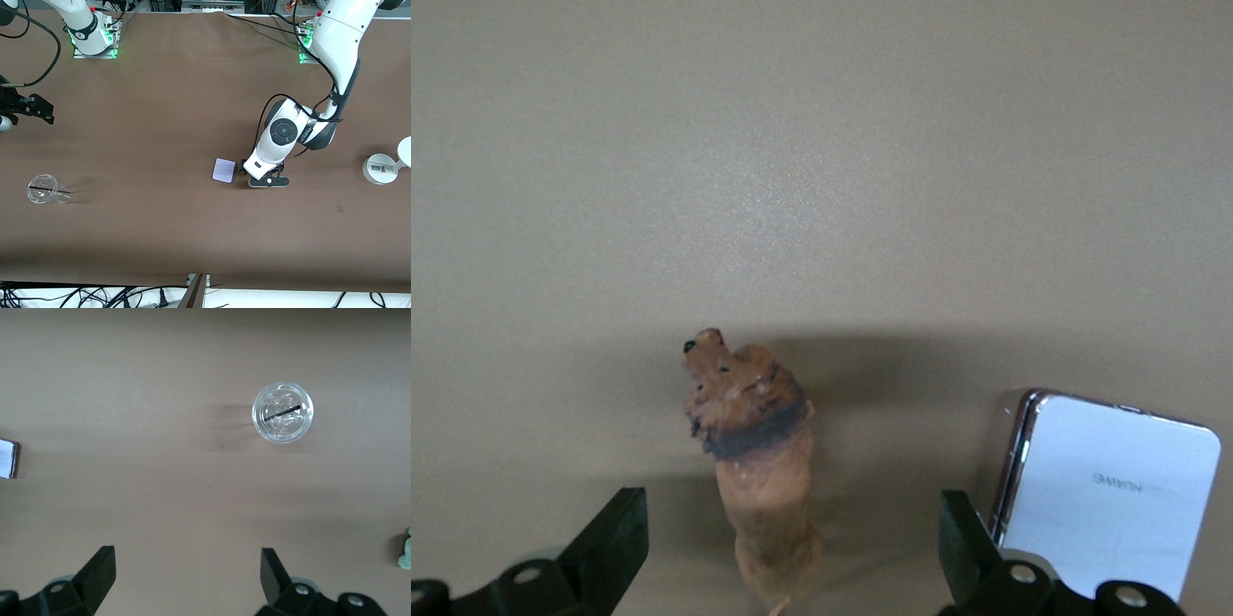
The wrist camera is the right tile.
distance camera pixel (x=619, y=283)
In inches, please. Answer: roughly 7.9 inches
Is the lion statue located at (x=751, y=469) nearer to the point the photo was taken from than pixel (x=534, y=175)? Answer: yes
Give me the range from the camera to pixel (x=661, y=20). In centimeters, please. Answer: roughly 19.3 centimeters
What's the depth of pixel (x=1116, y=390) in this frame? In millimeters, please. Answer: roughly 211 millimeters
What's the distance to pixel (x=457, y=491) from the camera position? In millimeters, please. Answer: roughly 203 millimeters
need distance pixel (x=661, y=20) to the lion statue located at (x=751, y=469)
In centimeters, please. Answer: roughly 17.3 centimeters
